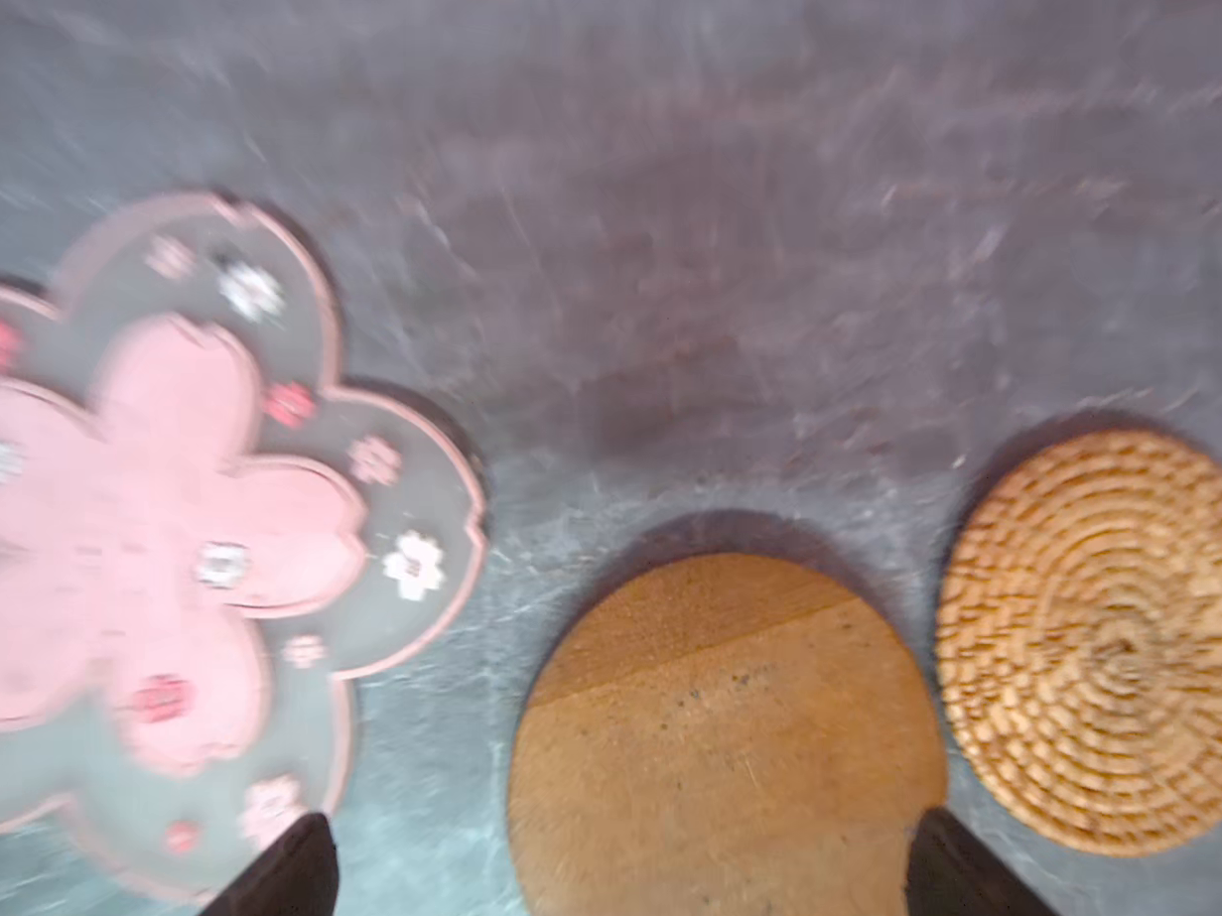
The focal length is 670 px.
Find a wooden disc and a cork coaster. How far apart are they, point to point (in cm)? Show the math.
Wooden disc: at (728, 751), depth ≈ 15.8 cm
Cork coaster: at (1118, 623), depth ≈ 17.9 cm
Offset across the image ≈ 11.1 cm
Depth offset = 17.9 − 15.8 = 2.1 cm
Total distance = √(offset across the image² + depth offset²) = √(11.1² + 2.1²) = 11.3 cm
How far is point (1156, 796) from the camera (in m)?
0.179
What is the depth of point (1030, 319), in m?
0.185
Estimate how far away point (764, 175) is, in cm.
17.6
